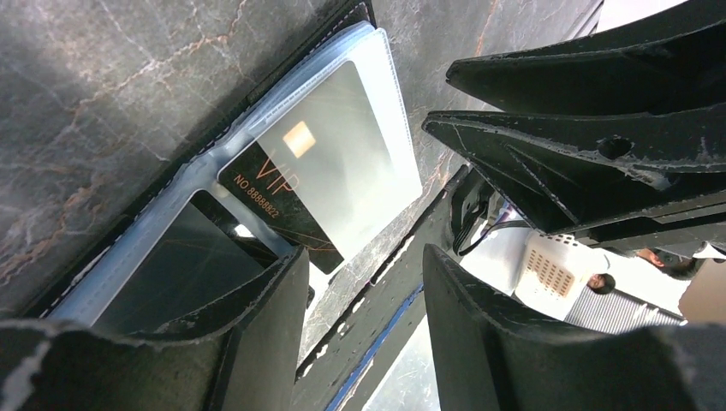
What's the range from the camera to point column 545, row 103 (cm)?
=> 17.2 centimetres
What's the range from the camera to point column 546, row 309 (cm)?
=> 72.1 centimetres
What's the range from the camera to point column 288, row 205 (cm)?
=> 12.9 centimetres
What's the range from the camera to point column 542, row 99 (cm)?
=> 17.0 centimetres
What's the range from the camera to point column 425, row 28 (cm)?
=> 17.2 centimetres
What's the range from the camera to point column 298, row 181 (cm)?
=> 12.7 centimetres
